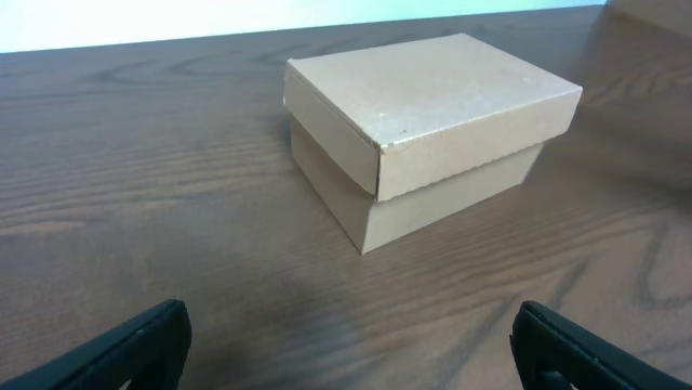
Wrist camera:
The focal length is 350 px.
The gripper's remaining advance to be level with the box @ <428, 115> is 0.16 metres.
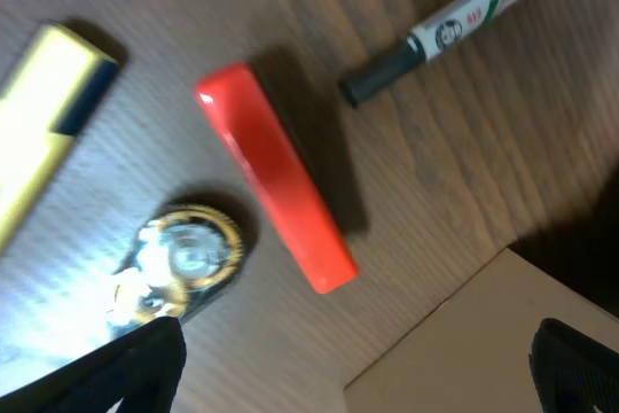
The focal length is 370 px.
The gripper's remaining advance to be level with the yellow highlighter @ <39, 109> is 0.06 metres.
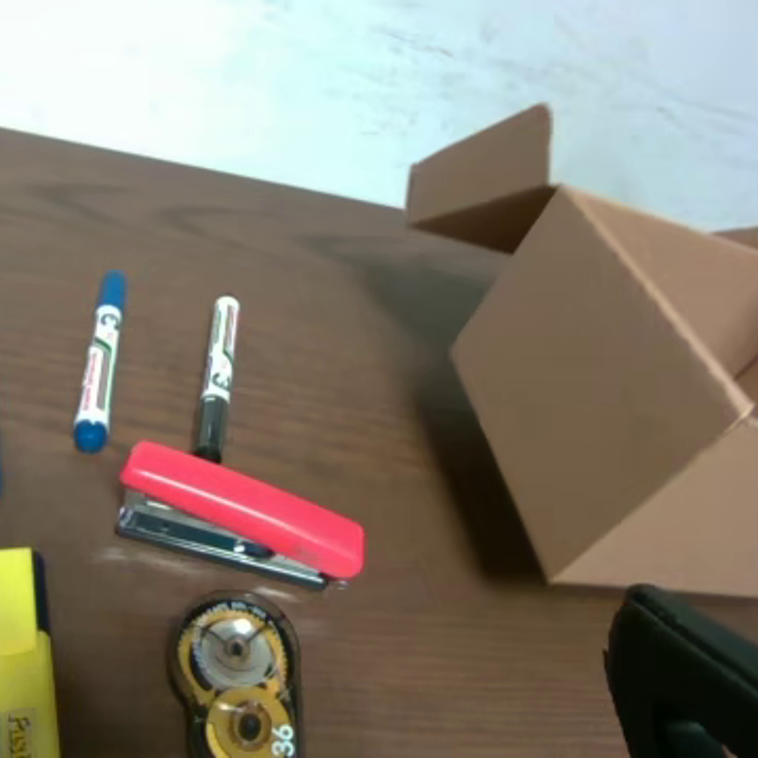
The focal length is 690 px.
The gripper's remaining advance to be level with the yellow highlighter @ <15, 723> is 0.07 metres.
